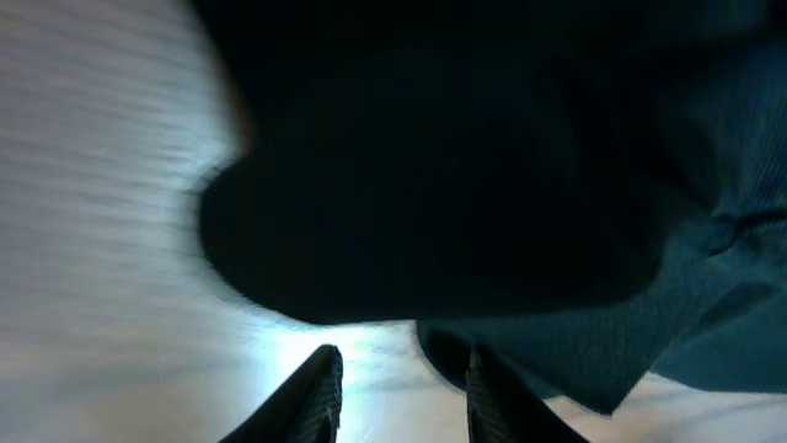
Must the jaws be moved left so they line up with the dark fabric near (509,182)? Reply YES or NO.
NO

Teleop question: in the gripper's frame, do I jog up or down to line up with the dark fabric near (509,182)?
Move the gripper up.

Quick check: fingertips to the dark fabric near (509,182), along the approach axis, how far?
Close to 4 centimetres.

